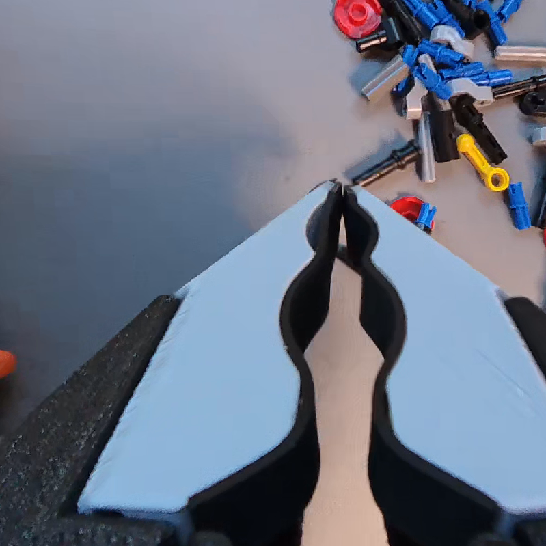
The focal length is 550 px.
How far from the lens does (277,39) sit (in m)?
0.178

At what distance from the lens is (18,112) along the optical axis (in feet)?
0.583

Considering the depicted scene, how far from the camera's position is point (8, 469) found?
2.93 inches

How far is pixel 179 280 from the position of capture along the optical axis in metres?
0.175

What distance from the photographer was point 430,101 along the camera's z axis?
174mm

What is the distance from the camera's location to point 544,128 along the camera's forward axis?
169 millimetres

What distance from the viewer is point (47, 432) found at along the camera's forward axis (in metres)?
0.078

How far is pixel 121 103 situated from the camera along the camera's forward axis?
0.178 metres

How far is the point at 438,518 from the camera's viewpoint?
6.8 cm
